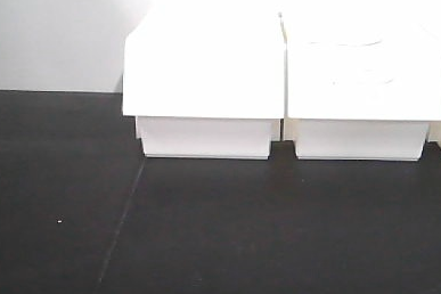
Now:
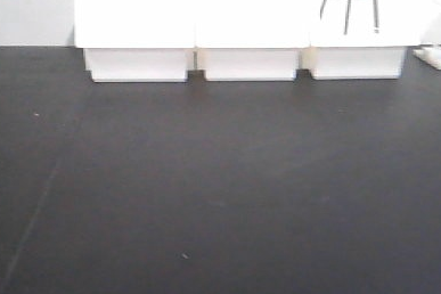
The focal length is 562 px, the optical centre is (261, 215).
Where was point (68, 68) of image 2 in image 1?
[114, 132]
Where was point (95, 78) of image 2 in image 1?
[147, 151]
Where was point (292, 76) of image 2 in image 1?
[417, 156]
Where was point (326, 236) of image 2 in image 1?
out of view
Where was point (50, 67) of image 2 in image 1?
[89, 129]
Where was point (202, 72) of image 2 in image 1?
[291, 144]
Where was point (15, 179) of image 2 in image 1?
out of view
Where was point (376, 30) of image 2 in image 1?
out of view
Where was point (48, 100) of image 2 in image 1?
[80, 193]
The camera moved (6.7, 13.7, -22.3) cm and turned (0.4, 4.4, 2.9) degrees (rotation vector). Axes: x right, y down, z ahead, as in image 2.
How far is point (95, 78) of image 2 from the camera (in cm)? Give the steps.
Match in image 1: (147, 151)
Lens distortion: small
Without the rotation = (147, 151) rotated by (-0.4, -4.4, -2.9) degrees = (98, 161)
Parallax in y = 161 - 78 = 83 px
Pixels from centre = 161 - 215 = -54 px
Depth = (focal length * move down - pixels from centre * move ahead) / parallax = (562 * 13.7 - (-54) * (-22.3)) / 83 = (7699.4 - 1204.2) / 83 = 6495.2 / 83 = 78.3 cm
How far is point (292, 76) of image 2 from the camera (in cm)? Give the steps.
Match in image 1: (417, 156)
Lens distortion: small
Without the rotation = (417, 156) rotated by (-0.4, -4.4, -2.9) degrees = (368, 154)
Parallax in y = 154 - 76 = 78 px
Pixels from centre = 154 - 215 = -61 px
Depth = (focal length * move down - pixels from centre * move ahead) / parallax = (562 * 13.7 - (-61) * (-22.3)) / 78 = (7699.4 - 1360.3) / 78 = 6339.1 / 78 = 81.3 cm
